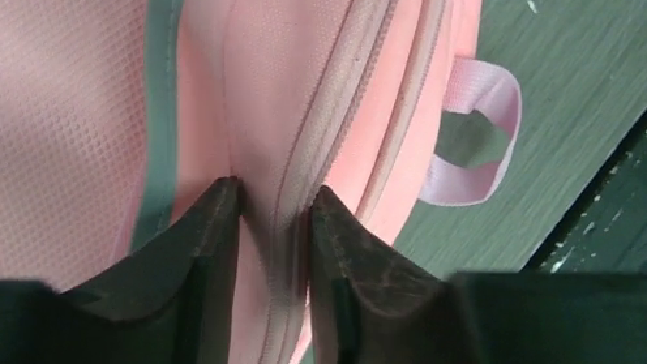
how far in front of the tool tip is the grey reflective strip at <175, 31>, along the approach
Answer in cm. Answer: 5.0 centimeters forward.
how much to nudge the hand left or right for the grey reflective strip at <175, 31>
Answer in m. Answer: Roughly 0.028 meters left.
